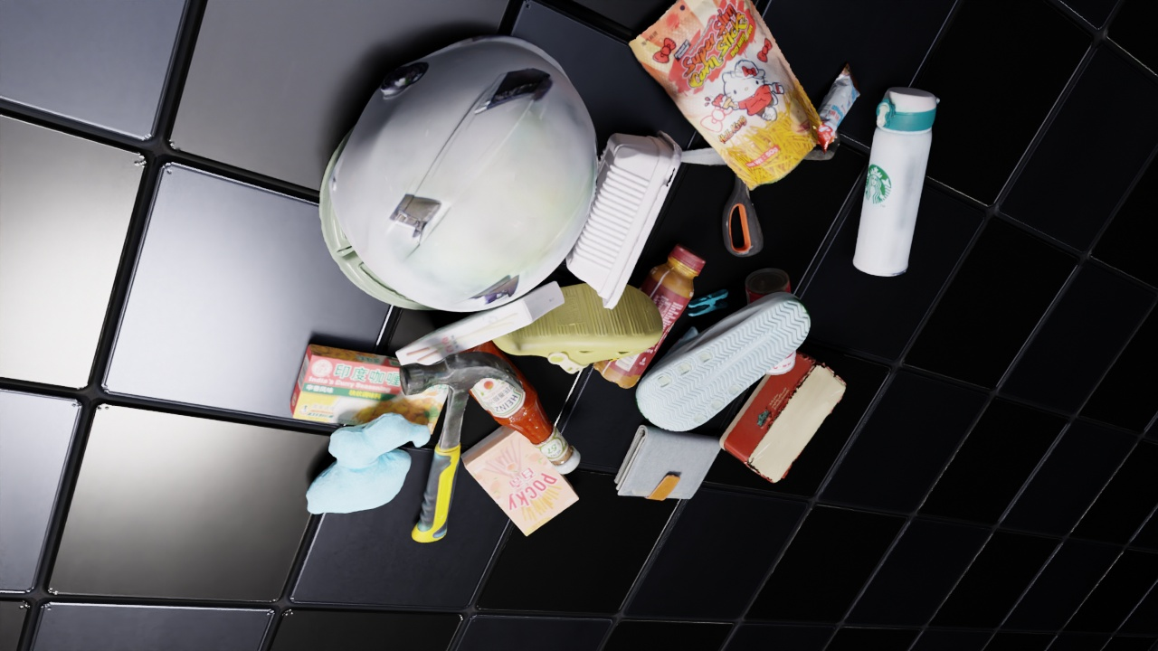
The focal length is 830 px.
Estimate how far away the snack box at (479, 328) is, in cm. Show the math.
Edge pixels: (399, 362), (563, 293)
Real size ≈ 17.7 cm
Size in pixels = √((563 − 399)² + (362 − 293)²) = 178 px
Distance = focal length × real size ÷ size in pixels = 830 × 17.7 ÷ 178 = 82.5 cm
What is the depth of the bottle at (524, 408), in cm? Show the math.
Edge pixels: (468, 351), (575, 468)
Real size ≈ 17.9 cm
Size in pixels = √((575 − 468)² + (468 − 351)²) = 159 px
Distance = focal length × real size ÷ size in pixels = 830 × 17.9 ÷ 159 = 93.4 cm
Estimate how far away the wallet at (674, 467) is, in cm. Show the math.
Edge pixels: (621, 464), (712, 464)
Real size ≈ 12.2 cm
Size in pixels = 712 − 621 = 91 px
Distance = focal length × real size ÷ size in pixels = 830 × 12.2 ÷ 91 = 111.3 cm
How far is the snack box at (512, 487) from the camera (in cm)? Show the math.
Edge pixels: (484, 438), (555, 517)
Real size ≈ 13.1 cm
Size in pixels = √((555 − 484)² + (517 − 438)²) = 106 px
Distance = focal length × real size ÷ size in pixels = 830 × 13.1 ÷ 106 = 102.6 cm
